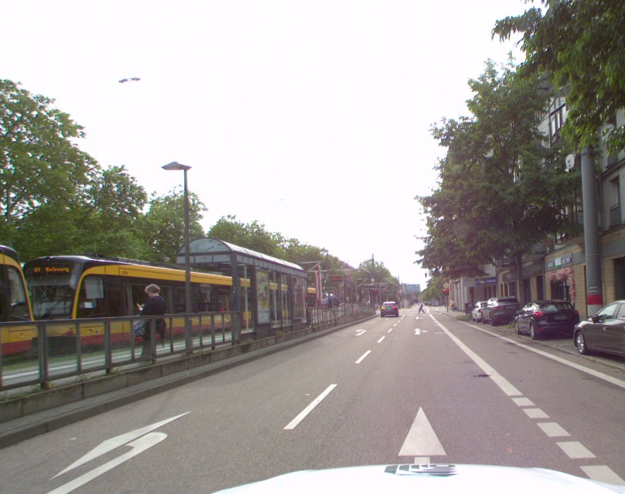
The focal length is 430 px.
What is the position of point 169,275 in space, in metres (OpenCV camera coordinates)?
(-6.05, 1.40, 21.43)

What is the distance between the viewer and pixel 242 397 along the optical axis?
7155 mm

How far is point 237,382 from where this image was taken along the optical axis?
8.73 m

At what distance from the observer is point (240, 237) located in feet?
253

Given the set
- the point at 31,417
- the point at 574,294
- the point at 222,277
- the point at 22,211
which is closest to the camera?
the point at 31,417

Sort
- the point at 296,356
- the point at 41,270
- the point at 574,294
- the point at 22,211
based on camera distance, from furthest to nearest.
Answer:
the point at 22,211 → the point at 574,294 → the point at 41,270 → the point at 296,356

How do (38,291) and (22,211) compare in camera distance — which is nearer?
(38,291)

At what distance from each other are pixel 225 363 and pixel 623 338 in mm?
9185

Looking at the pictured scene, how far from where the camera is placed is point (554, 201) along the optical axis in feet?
57.3

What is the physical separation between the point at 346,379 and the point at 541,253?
24.6m

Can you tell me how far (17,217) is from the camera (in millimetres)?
49932

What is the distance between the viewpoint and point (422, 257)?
3685 cm

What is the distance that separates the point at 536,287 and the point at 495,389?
1066 inches

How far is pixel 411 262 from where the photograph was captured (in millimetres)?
36412

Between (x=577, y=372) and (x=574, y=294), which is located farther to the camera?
(x=574, y=294)

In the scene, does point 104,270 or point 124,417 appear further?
point 104,270

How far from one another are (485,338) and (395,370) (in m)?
8.66

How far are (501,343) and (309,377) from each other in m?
8.33

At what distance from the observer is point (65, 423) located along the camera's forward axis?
20.1ft

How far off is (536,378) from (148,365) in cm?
734

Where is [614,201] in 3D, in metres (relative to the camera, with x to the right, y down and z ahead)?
(13.96, -2.25, 17.82)

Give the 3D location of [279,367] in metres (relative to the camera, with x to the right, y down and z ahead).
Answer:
(-0.72, 2.92, 10.78)

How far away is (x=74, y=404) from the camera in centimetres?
671
